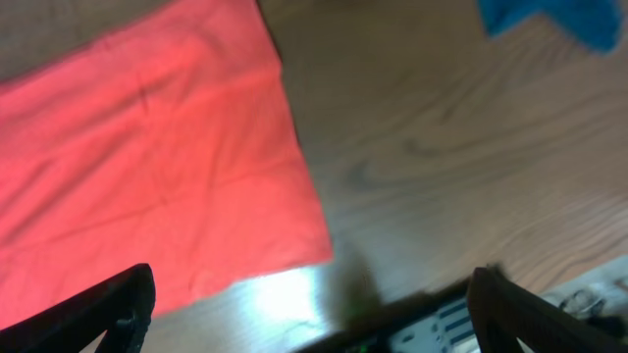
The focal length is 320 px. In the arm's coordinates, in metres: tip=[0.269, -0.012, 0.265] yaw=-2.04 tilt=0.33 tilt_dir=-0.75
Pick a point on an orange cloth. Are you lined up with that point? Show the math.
Orange cloth: at (153, 172)
Going straight down, the gripper lands at: (289, 179)
Gap right in the image ≈ -0.152 m
Gap up in the image ≈ 0.009 m
Image right, in the arm's axes = (cos(yaw), sin(yaw)) = (cos(-2.04), sin(-2.04)) = (-0.452, -0.892)
Image up, in the arm's axes = (-sin(yaw), cos(yaw)) = (0.892, -0.452)
Move = gap right × image right + gap up × image up = -0.152 × (-0.452, -0.892) + 0.009 × (0.892, -0.452) = (0.077, 0.132) m
New position = tip + move = (0.269, -0.012) + (0.077, 0.132) = (0.346, 0.120) m
Length of the move = √(0.077² + 0.132²) = 0.153 m
Lined up (within 0.02 m)? 0.153 ≥ 0.02, so no
